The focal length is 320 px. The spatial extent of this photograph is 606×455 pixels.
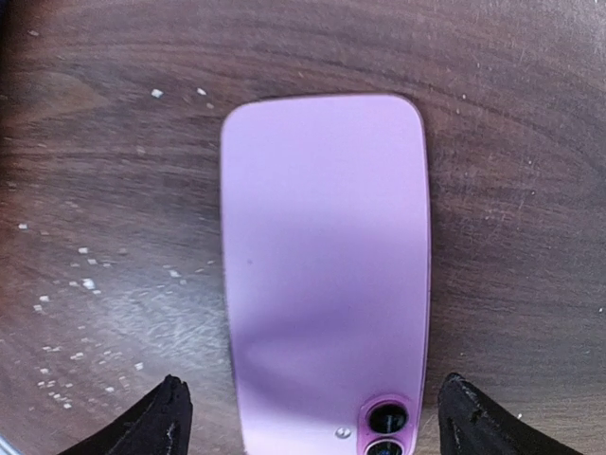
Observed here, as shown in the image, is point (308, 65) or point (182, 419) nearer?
point (182, 419)

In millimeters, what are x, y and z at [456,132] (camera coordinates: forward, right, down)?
(105, 54, -34)

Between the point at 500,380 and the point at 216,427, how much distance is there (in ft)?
0.402

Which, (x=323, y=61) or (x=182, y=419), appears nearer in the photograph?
(x=182, y=419)

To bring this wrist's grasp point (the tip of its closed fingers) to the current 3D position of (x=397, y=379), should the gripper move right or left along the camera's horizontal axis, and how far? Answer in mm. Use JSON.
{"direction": "right", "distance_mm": 30}

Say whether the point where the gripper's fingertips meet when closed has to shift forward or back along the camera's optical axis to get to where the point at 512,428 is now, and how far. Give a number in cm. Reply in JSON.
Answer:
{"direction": "back", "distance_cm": 3.8}

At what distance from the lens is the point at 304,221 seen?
10.8cm

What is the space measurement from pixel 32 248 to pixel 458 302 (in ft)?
0.669

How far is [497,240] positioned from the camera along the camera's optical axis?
105mm

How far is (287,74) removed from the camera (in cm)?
11.1

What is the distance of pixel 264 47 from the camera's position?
112mm

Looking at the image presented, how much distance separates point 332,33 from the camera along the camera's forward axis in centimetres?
10.9

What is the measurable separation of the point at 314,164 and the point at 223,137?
0.112ft

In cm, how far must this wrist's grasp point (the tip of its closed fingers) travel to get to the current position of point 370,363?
2.5

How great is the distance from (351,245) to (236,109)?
66mm

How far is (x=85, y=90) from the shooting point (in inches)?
4.79

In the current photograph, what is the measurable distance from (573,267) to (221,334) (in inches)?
5.76

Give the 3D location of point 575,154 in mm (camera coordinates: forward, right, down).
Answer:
(99, 112, -29)

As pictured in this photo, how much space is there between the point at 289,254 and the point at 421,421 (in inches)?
3.46

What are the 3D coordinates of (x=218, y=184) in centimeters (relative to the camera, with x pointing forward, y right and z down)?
(11.5, -3.3, -1.5)

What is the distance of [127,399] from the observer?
0.403 ft

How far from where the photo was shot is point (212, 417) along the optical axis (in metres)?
0.118

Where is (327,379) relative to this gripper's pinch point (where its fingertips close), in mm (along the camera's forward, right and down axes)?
(14, 5, 1)

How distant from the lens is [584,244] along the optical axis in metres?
0.100
